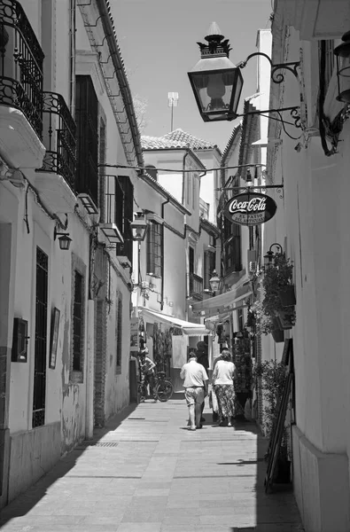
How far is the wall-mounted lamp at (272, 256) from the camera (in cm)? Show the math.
Edges: (282, 247), (264, 265)
Real size ≈ 37.4 cm
Apparent size = √((282 - 264)² + (265 - 247)²) = 25 px
Focal length ≈ 810 px
Depth = focal length · real size / apparent size = 810 · 37.4 / 25 = 1211.8 cm
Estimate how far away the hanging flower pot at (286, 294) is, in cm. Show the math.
Edges: (287, 285), (287, 306)
Real size ≈ 22.5 cm
Apparent size = 306 - 285 = 21 px
Depth = focal length · real size / apparent size = 810 · 22.5 / 21 = 867.9 cm
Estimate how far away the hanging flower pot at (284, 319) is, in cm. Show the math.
Edges: (285, 310), (285, 330)
Real size ≈ 21.6 cm
Apparent size = 330 - 310 = 20 px
Depth = focal length · real size / apparent size = 810 · 21.6 / 20 = 874.8 cm
